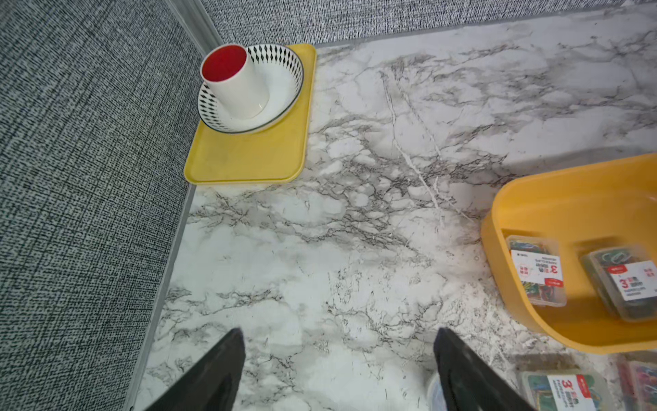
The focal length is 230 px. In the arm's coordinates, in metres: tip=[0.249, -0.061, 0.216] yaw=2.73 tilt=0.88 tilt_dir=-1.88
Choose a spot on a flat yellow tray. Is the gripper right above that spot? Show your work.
Flat yellow tray: at (248, 157)
Going straight down, the gripper lands at: (356, 322)
Offset right in the picture ≈ -0.177 m
Offset up in the picture ≈ 0.243 m
Picture right, in the arm's axes = (cos(yaw), sin(yaw)) = (cos(2.73), sin(2.73)) = (-0.916, 0.400)
Picture up, in the arm's axes = (-sin(yaw), cos(yaw)) = (-0.400, -0.916)
Move = offset right × picture right + offset up × picture up = -0.177 × (-0.916, 0.400) + 0.243 × (-0.400, -0.916) = (0.065, -0.293) m
Goal = tip + move = (0.249, -0.061) + (0.065, -0.293) = (0.314, -0.354) m
Distance to move = √(0.065² + (-0.293)²) = 0.300 m
Lined up (within 0.02 m)? 0.300 ≥ 0.02, so no
